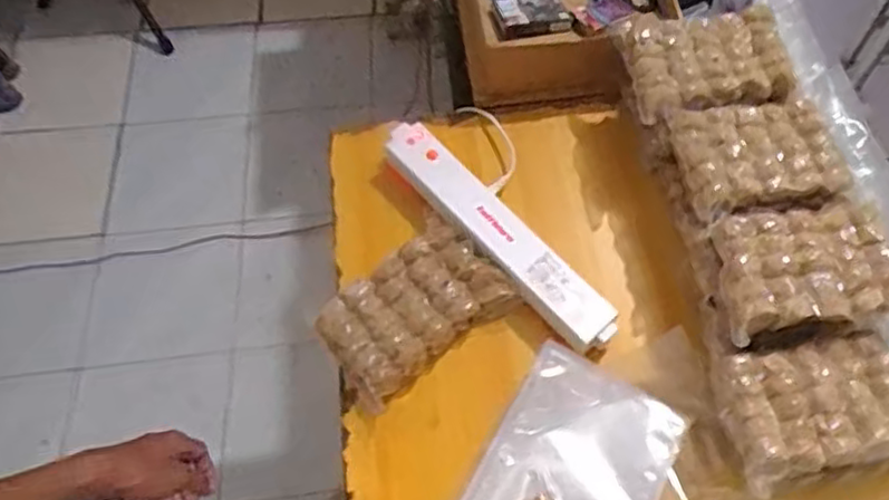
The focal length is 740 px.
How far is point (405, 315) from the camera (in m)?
0.807
